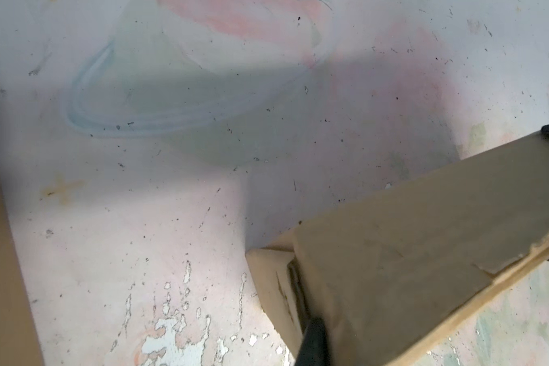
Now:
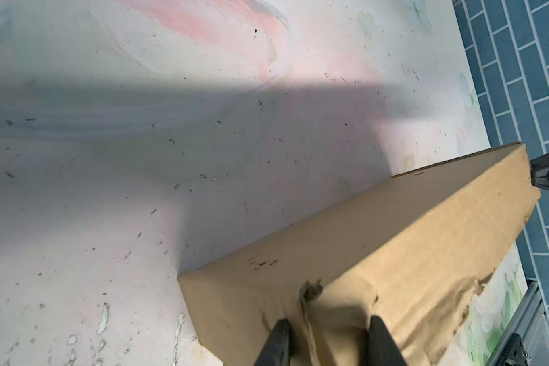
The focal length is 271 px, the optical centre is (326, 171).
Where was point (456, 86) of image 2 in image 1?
[548, 34]
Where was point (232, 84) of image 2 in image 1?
[278, 74]
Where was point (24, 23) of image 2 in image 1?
[122, 49]
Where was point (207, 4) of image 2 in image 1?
[253, 3]
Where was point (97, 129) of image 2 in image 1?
[174, 126]
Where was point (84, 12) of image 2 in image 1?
[159, 32]
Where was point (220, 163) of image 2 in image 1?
[270, 147]
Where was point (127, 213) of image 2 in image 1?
[199, 192]
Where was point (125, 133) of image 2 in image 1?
[194, 127]
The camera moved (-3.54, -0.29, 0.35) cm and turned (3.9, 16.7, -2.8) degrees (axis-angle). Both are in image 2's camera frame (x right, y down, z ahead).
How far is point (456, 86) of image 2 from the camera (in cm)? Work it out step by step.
Same point in image 1: (548, 34)
Lens distortion: small, but non-square pixels can throw off triangulation
Depth ≈ 60.6 cm
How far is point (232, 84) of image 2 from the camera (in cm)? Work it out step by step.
Same point in image 1: (278, 74)
Lens distortion: small
Without the rotation = (278, 74) rotated by (-3.9, -16.7, 2.8) degrees = (197, 82)
Parallax in x = 197 - 232 = -35 px
Pixels from centre = 197 - 326 = -129 px
Depth = (focal length · move right - pixels from centre · move ahead) / parallax = (271 · (-3.54) - (-129) · 0.35) / (-35) = (-959.34 - (-45.15)) / (-35) = -914.19 / (-35) = 26.1 cm
